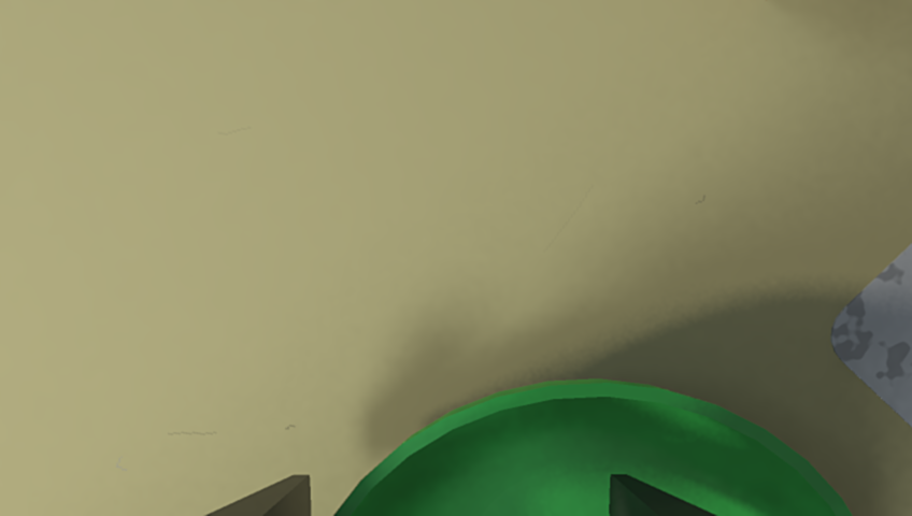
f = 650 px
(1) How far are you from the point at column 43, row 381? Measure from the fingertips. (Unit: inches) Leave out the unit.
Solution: 4.7
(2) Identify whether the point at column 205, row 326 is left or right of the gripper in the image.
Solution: left
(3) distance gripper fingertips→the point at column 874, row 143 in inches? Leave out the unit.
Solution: 5.4
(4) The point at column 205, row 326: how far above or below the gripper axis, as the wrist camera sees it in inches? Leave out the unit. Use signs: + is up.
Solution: 1.5
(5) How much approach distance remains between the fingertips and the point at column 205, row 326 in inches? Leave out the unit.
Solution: 0.9
